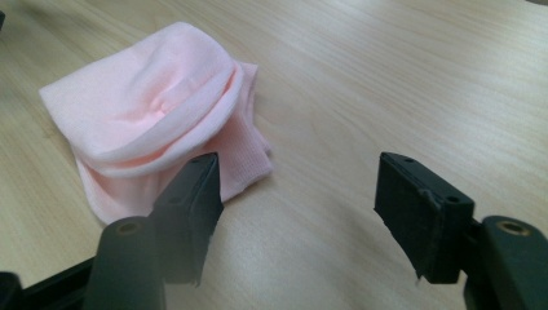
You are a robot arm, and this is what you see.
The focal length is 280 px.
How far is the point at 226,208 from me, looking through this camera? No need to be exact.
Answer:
12 cm.
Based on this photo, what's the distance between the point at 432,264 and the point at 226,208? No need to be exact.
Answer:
8 cm.
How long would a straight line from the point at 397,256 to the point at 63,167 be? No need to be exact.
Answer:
15 cm.
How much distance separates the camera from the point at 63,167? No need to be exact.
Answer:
13 cm.
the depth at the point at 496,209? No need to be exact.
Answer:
13 cm.
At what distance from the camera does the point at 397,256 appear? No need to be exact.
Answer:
11 cm.
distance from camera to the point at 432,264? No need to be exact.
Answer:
7 cm.
